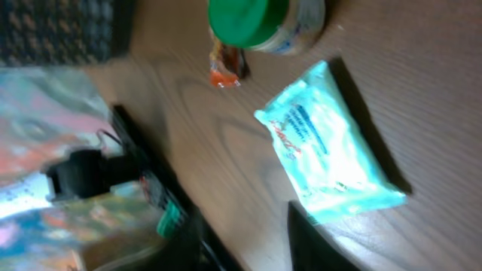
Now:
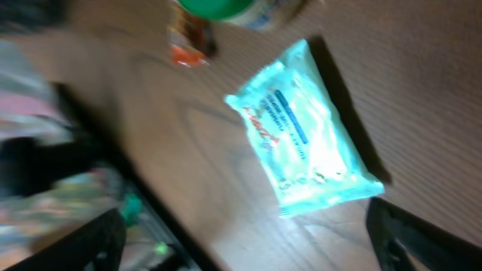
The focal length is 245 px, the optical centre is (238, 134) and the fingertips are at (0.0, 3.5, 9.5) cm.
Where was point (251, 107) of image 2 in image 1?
[276, 120]
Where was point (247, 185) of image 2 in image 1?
[274, 195]
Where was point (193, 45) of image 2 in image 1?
[230, 69]
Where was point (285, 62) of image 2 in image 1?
[307, 81]
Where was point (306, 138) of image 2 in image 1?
[326, 149]
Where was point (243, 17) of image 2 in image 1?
[269, 44]
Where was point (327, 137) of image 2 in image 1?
[347, 148]
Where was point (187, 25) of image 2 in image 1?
[224, 53]
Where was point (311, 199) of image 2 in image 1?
[334, 208]
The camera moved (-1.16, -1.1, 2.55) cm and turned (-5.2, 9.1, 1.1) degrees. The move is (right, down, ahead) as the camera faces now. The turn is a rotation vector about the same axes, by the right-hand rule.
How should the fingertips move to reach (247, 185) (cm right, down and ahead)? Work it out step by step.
Same point in image 1: (274, 195)
Lens distortion: small
Without the rotation = (274, 195) rotated by (5.2, -9.1, -1.1) degrees = (235, 171)
Shift in y = 171 - 185 = -14 px
Pixels from centre = 171 - 134 = 37 px
Depth = (focal length × move down - pixels from centre × move ahead) / shift = (245 × (-1.1) - 37 × 2.55) / (-14) = (-269.5 - 94.35) / (-14) = -363.85 / (-14) = 26.0 cm
Right of the camera = (x - centre x) × depth / focal length = (247 - 238) × 26.0 / 245 = 1.0 cm
Down from the camera = (y - centre y) × depth / focal length = (185 - 134) × 26.0 / 245 = 5.4 cm
Offset = (right, down, depth) - fingertips = (1.0, 5.4, 26.0) - (0.0, 3.5, 9.5) = (1.0, 1.9, 16.5) cm
Between the fingers? no
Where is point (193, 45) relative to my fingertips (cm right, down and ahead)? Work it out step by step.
Same point in image 1: (230, 69)
Lens distortion: small
Without the rotation = (230, 69) rotated by (5.2, -9.1, -1.1) degrees = (188, 44)
Shift in x = 188 - 193 = -5 px, too small to triangulate
Depth by eye ≈ 25.1 cm
Right of the camera = (x - centre x) × depth / focal length = (193 - 238) × 25.1 / 245 = -4.6 cm
Down from the camera = (y - centre y) × depth / focal length = (45 - 134) × 25.1 / 245 = -9.1 cm
Offset = (right, down, depth) - fingertips = (-4.6, -9.1, 25.1) - (0.0, 3.5, 9.5) = (-4.6, -12.6, 15.6) cm
Between the fingers? no
